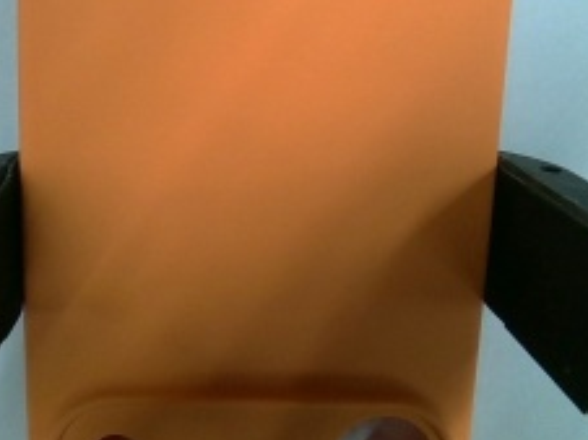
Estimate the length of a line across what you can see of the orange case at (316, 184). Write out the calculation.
Real span ~ 6.7 cm
Endpoints: (24, 184), (490, 184)
Apparent span = 490 - 24 = 466 px
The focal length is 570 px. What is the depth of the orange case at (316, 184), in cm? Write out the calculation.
Distance = focal length * real span / apparent span = 570 * 6.7 / 466 = 8.2 cm
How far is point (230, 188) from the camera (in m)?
0.081
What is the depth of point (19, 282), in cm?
8.5
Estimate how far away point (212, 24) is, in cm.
7.8
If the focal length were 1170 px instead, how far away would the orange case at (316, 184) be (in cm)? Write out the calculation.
Distance = focal length * real span / apparent span = 1170 * 6.7 / 466 = 16.8 cm
